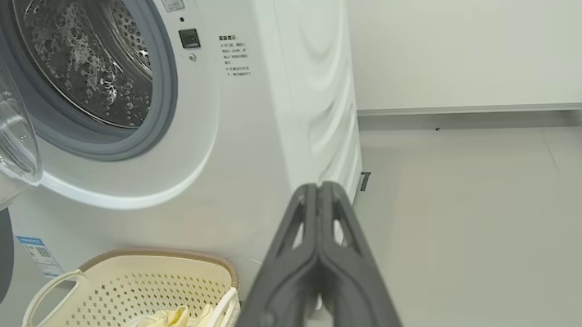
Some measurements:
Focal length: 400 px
Tell me which of the point at column 192, row 7 and the point at column 201, row 237 sits nearer to the lens.
point at column 192, row 7
Quick check: how far is the point at column 201, row 237 from the point at column 471, row 145? Measure in millimetres. Digits only.
749
Taking 2000 millimeters as the threshold, is the point at column 376, row 52 beyond it from the camera? Answer yes or no.
no
Give me the depth of the point at column 6, row 248. Measure in millimetres. Digits only.
484
What is the depth value of the point at column 330, row 148? Measure in millimetres. Digits only.
694
Would you say the point at column 471, row 145 or the point at column 225, row 48 is farther from the camera?
point at column 471, row 145
Straight-line distance, the point at column 192, row 7 to the point at column 376, row 52? Measure in millimetres. Digits only.
697
